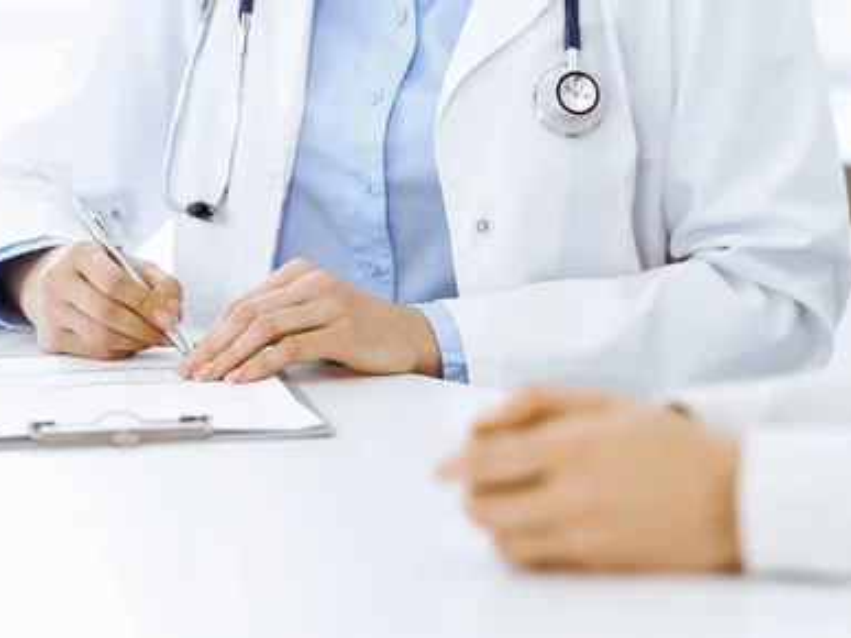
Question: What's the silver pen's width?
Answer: Approx. 0.01 m.

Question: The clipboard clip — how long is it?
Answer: Approx. 0.10 m.

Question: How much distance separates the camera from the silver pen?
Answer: Approx. 2.11 m.

